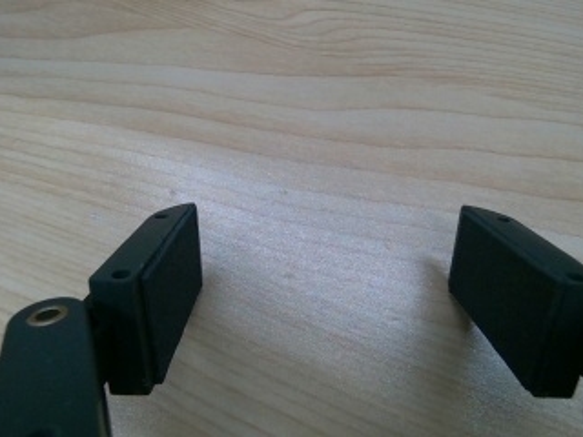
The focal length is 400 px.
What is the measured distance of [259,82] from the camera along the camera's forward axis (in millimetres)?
140

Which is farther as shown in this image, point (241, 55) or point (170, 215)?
point (241, 55)

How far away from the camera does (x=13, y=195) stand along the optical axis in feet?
0.386

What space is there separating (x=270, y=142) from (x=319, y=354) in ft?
0.218

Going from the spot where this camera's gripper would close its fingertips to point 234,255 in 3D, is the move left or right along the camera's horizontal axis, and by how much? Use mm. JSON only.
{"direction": "left", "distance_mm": 25}

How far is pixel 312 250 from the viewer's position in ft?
0.355

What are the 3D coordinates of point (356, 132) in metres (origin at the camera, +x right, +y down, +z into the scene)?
(0.021, -0.028, 0.129)

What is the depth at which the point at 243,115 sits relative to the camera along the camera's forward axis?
0.434 ft

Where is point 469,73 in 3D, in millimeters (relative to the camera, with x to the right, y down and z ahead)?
(64, -53, 142)

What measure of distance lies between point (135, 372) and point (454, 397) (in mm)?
69

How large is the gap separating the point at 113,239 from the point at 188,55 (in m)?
0.076

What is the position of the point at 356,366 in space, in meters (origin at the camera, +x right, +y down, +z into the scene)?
(0.015, 0.035, 0.093)

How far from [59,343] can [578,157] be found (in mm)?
146

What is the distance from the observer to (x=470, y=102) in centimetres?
13.5

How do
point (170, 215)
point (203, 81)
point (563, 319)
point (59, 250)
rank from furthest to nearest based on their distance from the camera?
point (203, 81) > point (59, 250) > point (170, 215) > point (563, 319)

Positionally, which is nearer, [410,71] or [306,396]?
[306,396]

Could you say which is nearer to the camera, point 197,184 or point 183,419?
point 183,419

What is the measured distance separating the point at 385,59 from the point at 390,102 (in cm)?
2.2

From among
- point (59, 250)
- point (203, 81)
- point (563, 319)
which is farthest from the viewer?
point (203, 81)

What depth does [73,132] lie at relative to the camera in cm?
12.9

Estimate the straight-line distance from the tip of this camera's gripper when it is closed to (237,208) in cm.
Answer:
2.7

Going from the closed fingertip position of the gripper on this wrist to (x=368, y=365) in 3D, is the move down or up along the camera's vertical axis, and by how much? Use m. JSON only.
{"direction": "down", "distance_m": 0.028}

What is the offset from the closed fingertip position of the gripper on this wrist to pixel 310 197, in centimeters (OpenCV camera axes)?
(-0.4, -1.3, 0.4)

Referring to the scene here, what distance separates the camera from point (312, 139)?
12.7 centimetres

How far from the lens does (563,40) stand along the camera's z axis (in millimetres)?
151

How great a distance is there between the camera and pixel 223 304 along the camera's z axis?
101 millimetres

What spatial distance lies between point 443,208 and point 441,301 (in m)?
0.028
